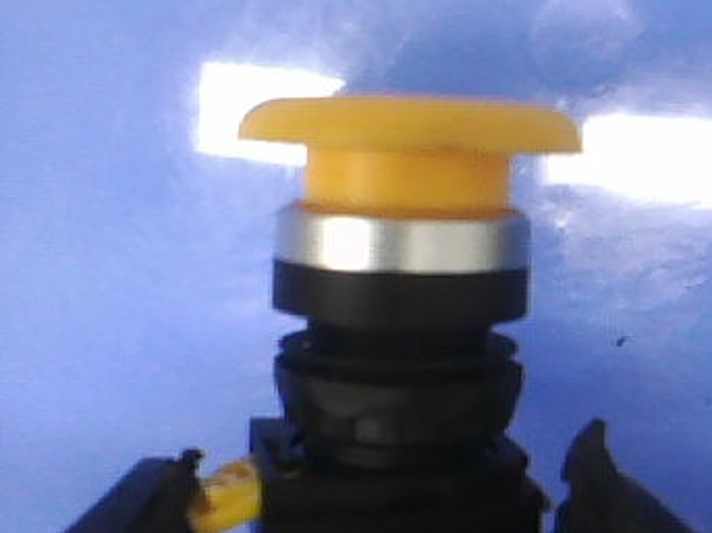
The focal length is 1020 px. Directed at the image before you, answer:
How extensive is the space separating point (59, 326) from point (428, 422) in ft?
0.294

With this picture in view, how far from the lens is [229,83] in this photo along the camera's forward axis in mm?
164

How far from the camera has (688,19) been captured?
155 mm

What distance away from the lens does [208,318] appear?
0.171m

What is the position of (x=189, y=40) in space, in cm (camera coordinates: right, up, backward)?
(-2.6, 3.6, -16.5)

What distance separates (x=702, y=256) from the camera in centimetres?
16.0

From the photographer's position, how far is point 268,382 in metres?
0.171

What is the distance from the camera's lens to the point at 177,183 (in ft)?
0.552

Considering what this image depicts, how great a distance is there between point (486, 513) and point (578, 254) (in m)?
0.067

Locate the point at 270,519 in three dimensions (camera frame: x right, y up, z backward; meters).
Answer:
(-0.009, -0.026, -0.103)

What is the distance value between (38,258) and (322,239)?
8.1 cm

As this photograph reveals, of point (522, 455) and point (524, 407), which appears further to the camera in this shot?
point (524, 407)

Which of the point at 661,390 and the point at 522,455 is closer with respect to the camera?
the point at 522,455

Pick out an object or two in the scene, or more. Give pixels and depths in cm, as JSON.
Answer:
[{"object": "button", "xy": [407, 160], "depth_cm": 11.0}]

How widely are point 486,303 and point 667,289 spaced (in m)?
0.063

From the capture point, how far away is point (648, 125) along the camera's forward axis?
15.7 centimetres

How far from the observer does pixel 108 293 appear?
172 mm

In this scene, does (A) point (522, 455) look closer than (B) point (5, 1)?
Yes
